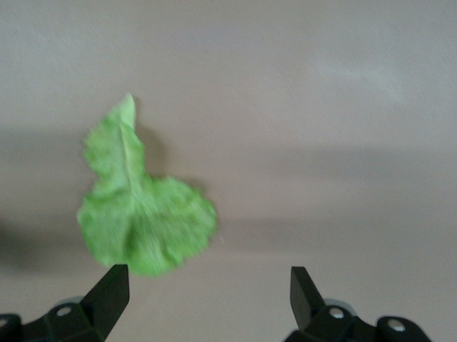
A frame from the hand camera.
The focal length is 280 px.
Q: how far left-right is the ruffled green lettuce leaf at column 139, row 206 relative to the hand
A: left by 3 inches
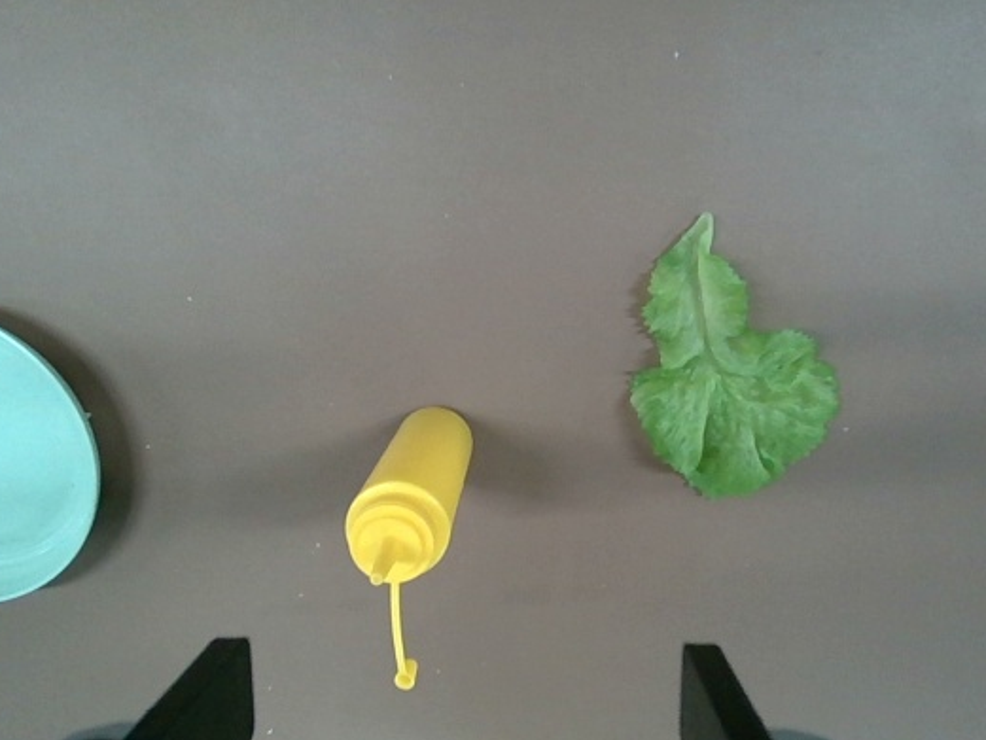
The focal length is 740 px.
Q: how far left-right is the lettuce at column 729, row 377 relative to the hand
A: right by 5 inches
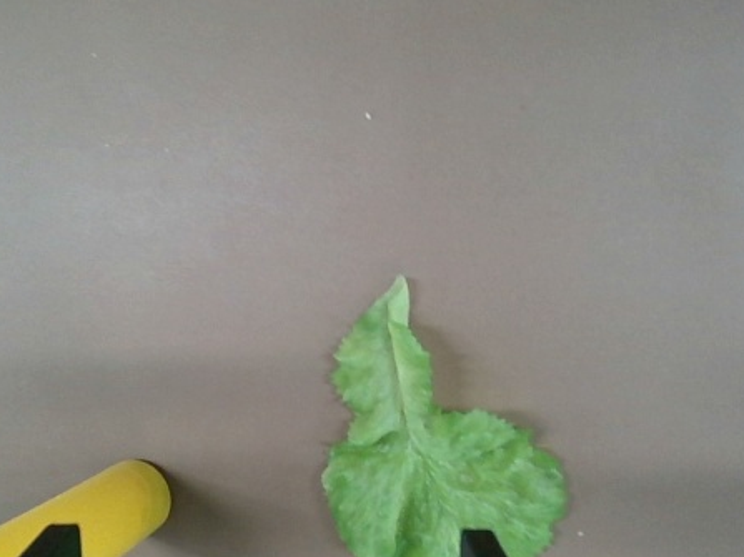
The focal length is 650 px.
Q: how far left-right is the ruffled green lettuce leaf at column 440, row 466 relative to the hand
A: right by 3 inches
